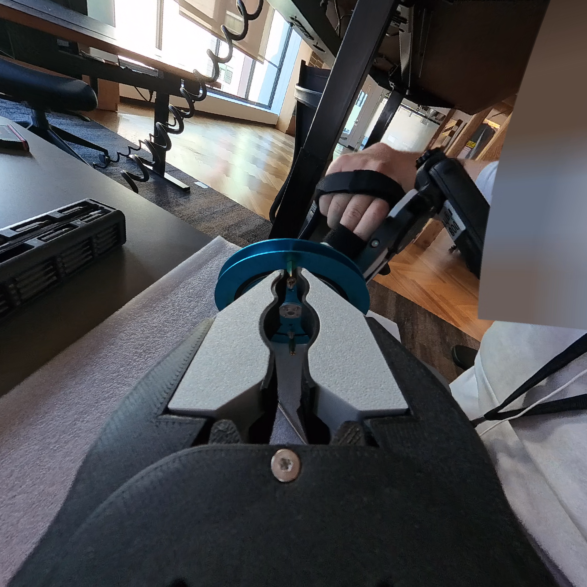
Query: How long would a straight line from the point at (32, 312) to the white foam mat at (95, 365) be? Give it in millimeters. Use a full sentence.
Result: The distance of the point at (32, 312) from the white foam mat at (95, 365) is about 68 mm.
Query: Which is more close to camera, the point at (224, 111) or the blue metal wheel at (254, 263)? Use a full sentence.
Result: Of the point at (224, 111) and the blue metal wheel at (254, 263), the shallower in depth is the blue metal wheel at (254, 263).
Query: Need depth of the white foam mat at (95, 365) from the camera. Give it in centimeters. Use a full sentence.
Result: The white foam mat at (95, 365) is at a depth of 16.8 cm.
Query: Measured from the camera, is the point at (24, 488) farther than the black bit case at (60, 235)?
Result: no
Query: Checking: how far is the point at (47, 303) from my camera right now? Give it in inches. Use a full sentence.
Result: From where the picture was taken, the point at (47, 303) is about 7.5 in away.
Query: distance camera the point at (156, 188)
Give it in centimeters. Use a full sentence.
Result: The camera is separated from the point at (156, 188) by 182.5 cm.
